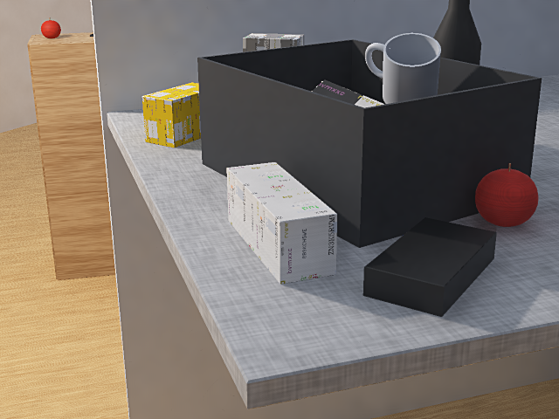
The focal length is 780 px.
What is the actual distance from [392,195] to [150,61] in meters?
0.793

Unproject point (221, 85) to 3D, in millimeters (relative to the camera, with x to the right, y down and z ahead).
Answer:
(-85, -181, 1142)

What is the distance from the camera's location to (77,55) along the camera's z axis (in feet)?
8.508

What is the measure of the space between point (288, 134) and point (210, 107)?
0.212 m

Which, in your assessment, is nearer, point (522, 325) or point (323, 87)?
point (522, 325)

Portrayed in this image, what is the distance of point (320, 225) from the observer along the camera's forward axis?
2.752ft

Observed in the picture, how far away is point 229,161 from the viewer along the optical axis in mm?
1169

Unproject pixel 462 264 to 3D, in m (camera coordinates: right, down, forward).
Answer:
(0.190, 0.057, 0.811)

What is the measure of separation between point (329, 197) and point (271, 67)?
1.217 ft

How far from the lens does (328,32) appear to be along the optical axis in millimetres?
1667

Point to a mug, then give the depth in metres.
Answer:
[405, 76], 1.081 metres

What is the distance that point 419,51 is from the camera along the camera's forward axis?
1137mm

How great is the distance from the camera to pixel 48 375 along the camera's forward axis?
2.276 m

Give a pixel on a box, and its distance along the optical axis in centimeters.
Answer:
[430, 265], 80.8 centimeters

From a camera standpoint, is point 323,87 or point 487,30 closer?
point 323,87

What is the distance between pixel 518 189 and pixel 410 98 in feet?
0.752

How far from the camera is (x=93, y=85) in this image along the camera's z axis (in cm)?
263.9

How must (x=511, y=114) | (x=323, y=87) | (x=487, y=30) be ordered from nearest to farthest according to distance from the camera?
(x=511, y=114) < (x=323, y=87) < (x=487, y=30)

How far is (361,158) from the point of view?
897 mm
